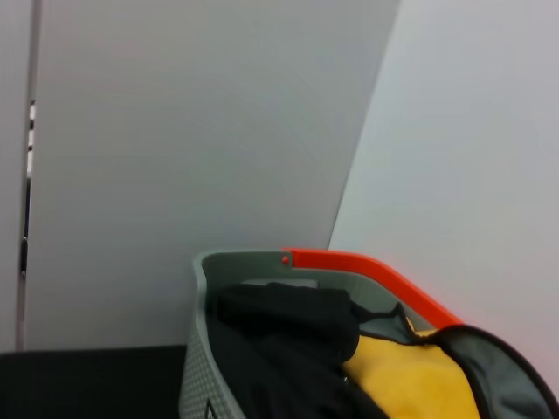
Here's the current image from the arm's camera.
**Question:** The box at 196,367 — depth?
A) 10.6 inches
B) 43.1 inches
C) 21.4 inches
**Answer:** C

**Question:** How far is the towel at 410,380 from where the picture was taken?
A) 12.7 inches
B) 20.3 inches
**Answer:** B

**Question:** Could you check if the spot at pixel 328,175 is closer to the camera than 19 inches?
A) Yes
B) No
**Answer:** B

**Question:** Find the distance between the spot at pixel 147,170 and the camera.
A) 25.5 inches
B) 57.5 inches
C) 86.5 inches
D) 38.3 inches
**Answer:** A

